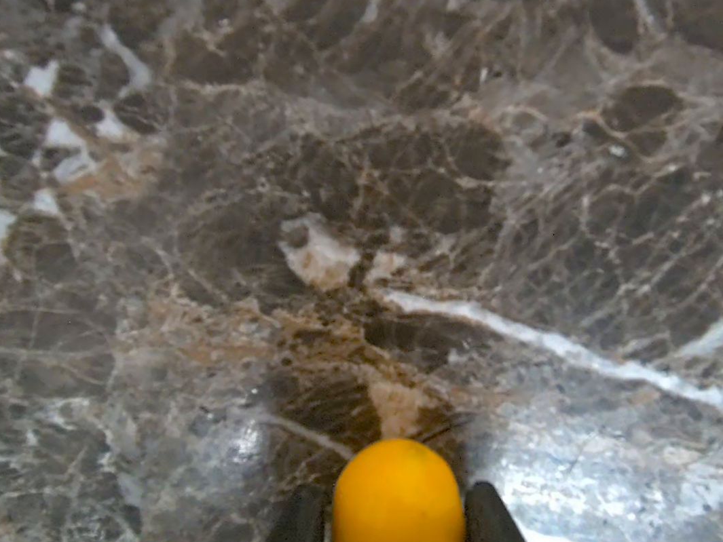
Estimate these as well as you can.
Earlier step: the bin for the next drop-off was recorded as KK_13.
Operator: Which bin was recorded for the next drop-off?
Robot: Bin KK_13
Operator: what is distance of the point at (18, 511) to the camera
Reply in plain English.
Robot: Maybe 10.9 cm.
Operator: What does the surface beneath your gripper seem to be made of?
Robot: It seems to be made of polished marble or a similar stone.
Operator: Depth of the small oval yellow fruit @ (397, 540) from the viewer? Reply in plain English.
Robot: Close to 8.3 cm.
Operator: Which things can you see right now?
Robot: A rounded yellow-orange object, dark gripper fingers, a veined brown surface
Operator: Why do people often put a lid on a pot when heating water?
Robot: A lid traps heat and steam, so the water comes to a boil faster.
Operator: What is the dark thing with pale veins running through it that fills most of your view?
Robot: It is a polished stone-like surface, such as a countertop or floor.
